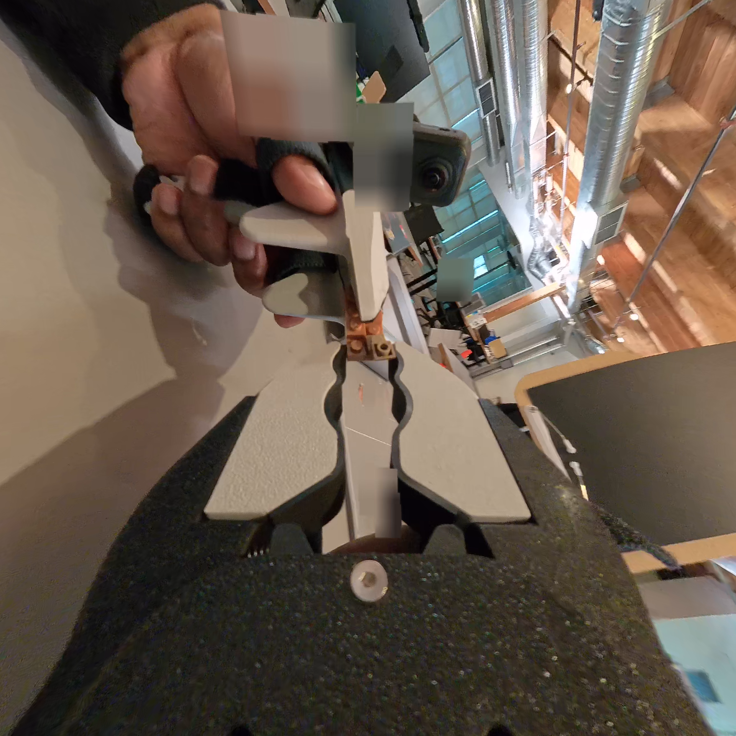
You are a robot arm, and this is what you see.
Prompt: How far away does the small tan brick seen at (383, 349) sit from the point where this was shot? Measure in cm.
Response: approximately 12.1 cm

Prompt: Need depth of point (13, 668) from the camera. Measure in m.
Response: approximately 0.086 m

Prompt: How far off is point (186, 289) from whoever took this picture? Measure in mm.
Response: approximately 191 mm

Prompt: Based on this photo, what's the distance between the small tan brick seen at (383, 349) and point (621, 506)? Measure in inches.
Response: approximately 23.3 in

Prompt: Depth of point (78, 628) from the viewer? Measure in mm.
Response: approximately 47 mm

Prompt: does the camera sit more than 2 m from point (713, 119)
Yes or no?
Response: yes

